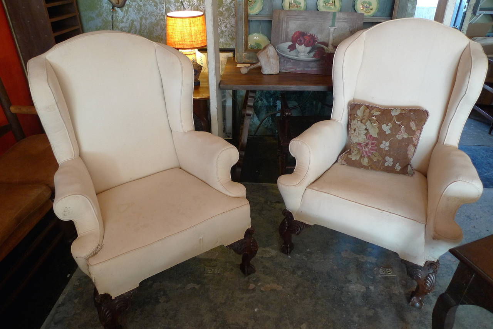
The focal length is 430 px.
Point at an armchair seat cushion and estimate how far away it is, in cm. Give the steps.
Pixel: (160, 227)
Opposite edges: (88, 260), (243, 198)
Size in the image = √((243 − 88)² + (260 − 198)²) = 167 px
True size ≈ 69.8 cm
Depth = focal length × true size / size in the image = 430 × 69.8 / 167 = 179.7 cm
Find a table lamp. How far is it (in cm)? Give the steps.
Pixel: (186, 36)
Opposite edges: (181, 11), (200, 83)
Size in the image = √((200 − 181)² + (83 − 11)²) = 74 px
True size ≈ 44.7 cm
Depth = focal length × true size / size in the image = 430 × 44.7 / 74 = 259.7 cm
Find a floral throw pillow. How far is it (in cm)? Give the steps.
Pixel: (383, 137)
Opposite edges: (339, 158), (422, 127)
Size in the image = √((422 − 339)² + (158 − 127)²) = 89 px
True size ≈ 43.0 cm
Depth = focal length × true size / size in the image = 430 × 43.0 / 89 = 207.8 cm
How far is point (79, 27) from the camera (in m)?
2.920
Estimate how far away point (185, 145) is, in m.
2.056
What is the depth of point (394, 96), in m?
2.127
